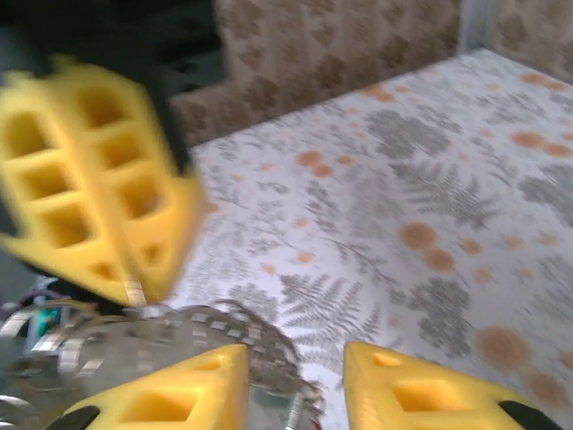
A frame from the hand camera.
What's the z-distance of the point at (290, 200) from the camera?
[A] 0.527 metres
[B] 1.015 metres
[A] 0.527 metres

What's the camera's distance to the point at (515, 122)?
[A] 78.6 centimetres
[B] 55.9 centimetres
[B] 55.9 centimetres

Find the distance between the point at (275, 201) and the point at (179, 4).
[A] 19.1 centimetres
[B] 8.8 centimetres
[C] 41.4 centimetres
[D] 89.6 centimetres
[C] 41.4 centimetres

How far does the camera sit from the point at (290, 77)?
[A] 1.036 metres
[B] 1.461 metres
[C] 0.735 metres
[C] 0.735 metres

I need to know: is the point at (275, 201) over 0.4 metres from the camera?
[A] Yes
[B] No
[A] Yes

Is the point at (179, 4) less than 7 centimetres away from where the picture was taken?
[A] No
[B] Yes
[A] No

